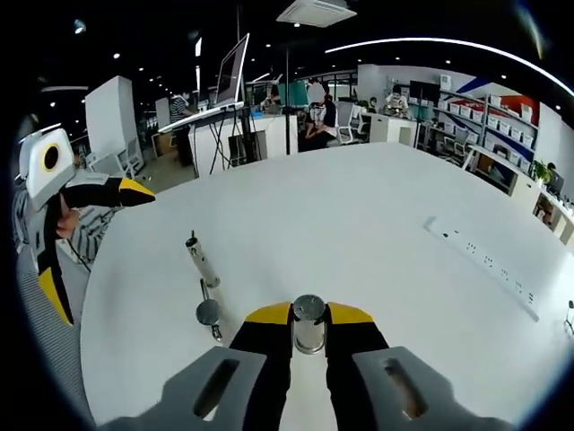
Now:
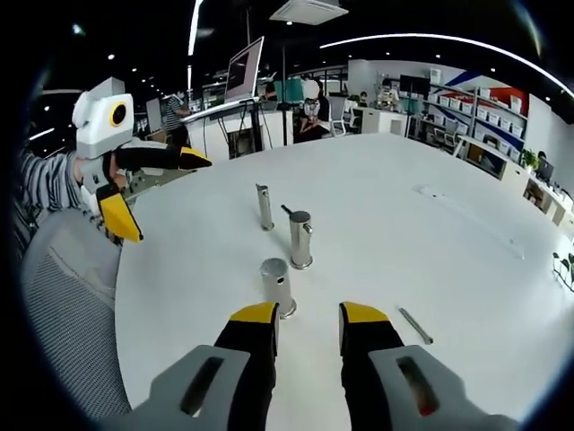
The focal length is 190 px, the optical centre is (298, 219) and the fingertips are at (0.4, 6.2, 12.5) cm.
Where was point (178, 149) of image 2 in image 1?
[118, 184]
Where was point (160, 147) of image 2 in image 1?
[99, 183]
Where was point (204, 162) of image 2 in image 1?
[148, 197]
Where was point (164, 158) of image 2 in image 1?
[105, 195]
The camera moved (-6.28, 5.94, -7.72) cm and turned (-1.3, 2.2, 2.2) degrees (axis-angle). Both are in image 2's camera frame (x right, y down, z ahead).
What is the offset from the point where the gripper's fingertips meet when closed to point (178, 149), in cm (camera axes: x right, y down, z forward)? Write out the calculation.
Match in image 1: (118, 184)
Lens distortion: too large to triangulate
Depth by eye ≈ 19.8 cm
Right of the camera ≈ -15.5 cm
Down from the camera ≈ -9.1 cm
Offset = (right, down, depth) - fingertips = (-15.5, -9.1, 19.8) - (0.4, 6.2, 12.5) = (-15.9, -15.3, 7.3) cm
Would closing now pinch that exact spot? no
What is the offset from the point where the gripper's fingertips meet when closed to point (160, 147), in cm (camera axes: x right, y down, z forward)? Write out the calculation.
Match in image 1: (99, 183)
Lens distortion: too large to triangulate
Depth by eye ≈ 18.2 cm
Right of the camera ≈ -17.7 cm
Down from the camera ≈ -9.2 cm
Offset = (right, down, depth) - fingertips = (-17.7, -9.2, 18.2) - (0.4, 6.2, 12.5) = (-18.1, -15.4, 5.7) cm
Would closing now pinch that exact spot? no
